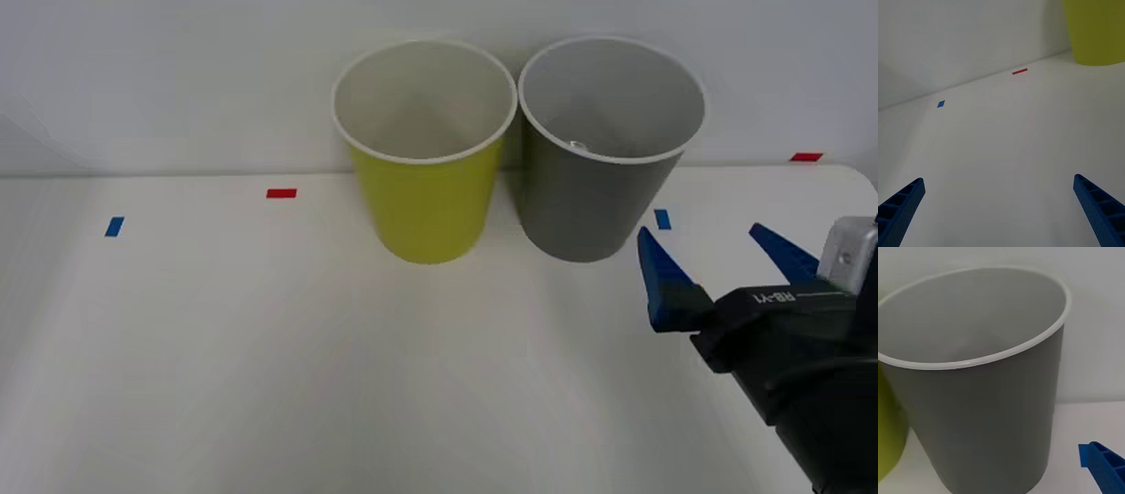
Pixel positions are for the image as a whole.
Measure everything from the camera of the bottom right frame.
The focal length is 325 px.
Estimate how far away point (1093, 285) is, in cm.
39.8
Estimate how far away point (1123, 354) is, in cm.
45.7
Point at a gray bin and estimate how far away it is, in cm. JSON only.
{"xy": [985, 427], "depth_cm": 29.7}
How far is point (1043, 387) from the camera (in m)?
0.296
